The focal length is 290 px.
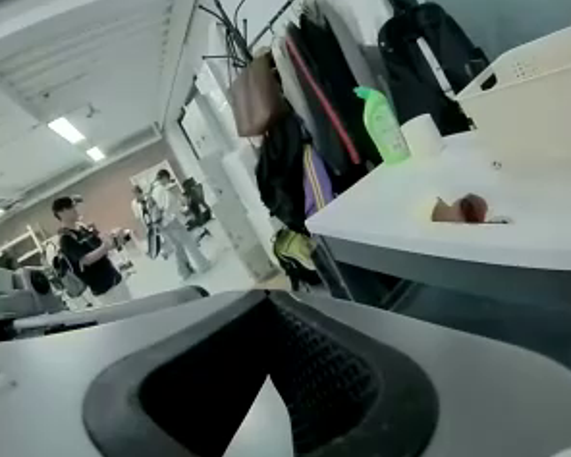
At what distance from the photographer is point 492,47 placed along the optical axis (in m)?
0.995

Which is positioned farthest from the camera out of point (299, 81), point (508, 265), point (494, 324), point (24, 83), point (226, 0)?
point (24, 83)

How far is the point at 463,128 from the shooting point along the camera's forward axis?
30.66 inches

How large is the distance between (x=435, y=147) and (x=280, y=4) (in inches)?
48.18

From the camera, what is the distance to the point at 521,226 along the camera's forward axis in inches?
12.98

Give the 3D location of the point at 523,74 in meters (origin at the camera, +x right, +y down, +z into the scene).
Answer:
(0.525, -0.292, 0.471)

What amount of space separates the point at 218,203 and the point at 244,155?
1.856 feet

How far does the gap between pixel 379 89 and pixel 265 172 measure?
2.108 feet

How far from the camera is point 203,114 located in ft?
7.432

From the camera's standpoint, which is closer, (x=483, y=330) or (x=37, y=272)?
(x=37, y=272)

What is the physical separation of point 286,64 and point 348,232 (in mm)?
884

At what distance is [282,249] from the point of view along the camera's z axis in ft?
7.132

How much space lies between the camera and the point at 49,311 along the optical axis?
0.164 m

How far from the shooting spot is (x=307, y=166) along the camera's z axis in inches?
49.16

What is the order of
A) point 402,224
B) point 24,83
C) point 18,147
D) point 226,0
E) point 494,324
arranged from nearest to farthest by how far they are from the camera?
point 402,224 < point 494,324 < point 226,0 < point 24,83 < point 18,147

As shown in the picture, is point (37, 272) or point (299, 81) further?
point (299, 81)

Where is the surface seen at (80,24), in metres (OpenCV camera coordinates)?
(-1.467, -1.343, 1.416)

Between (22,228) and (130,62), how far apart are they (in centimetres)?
365.9

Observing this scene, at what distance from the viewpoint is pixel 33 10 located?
43.29 inches

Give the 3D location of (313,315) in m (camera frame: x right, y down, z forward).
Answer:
(0.009, 0.030, 0.102)

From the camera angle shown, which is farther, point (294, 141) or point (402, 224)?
point (294, 141)

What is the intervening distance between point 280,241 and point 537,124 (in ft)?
6.284

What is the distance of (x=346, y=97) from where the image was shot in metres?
1.052
